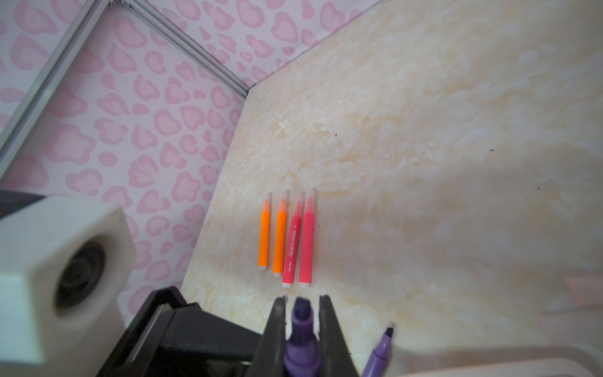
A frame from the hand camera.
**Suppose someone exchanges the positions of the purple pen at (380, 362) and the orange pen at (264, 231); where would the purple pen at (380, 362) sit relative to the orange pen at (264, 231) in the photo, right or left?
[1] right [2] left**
2

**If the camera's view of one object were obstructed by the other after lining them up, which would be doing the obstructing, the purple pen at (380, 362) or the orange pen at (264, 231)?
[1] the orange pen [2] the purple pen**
2

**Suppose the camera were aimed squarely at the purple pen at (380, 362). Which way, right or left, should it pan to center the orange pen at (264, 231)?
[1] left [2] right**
1

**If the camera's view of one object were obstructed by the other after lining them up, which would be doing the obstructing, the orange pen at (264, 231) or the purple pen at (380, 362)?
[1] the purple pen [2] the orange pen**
1

